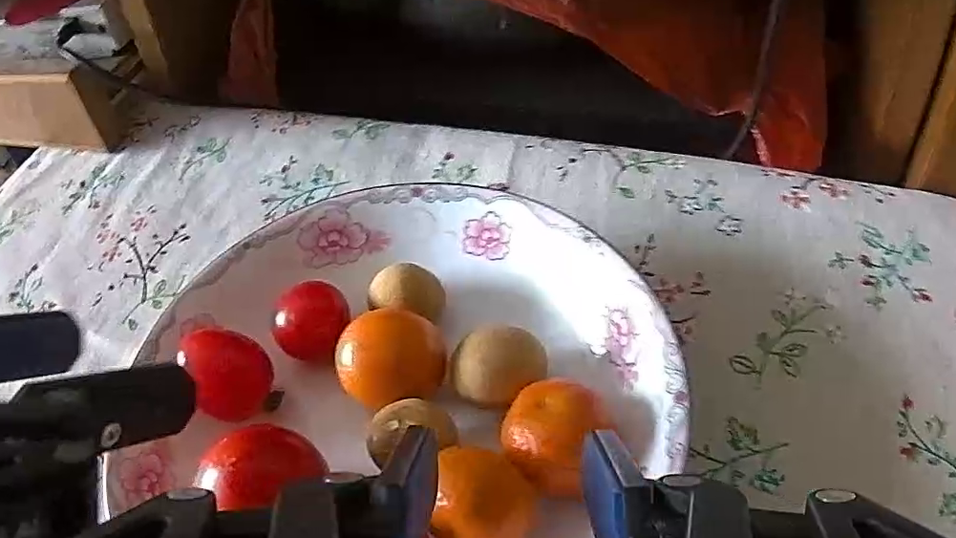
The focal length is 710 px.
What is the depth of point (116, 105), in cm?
36.6
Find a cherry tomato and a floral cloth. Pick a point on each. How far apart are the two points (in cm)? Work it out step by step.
Cherry tomato: pixel (312, 312), depth: about 24.0 cm
Floral cloth: pixel (918, 352), depth: about 22.8 cm
Offset across the image: about 21.7 cm
Depth offset = 24.0 - 22.8 = 1.2 cm
Straight-line distance = sqrt(offset across the image^2 + depth offset^2) = sqrt(21.7^2 + 1.2^2) = 21.7 cm
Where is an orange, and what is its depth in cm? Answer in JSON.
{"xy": [488, 507], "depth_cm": 18.4}
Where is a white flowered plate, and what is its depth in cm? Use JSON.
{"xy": [514, 261], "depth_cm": 25.5}
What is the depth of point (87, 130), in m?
0.353
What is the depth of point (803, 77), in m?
0.393
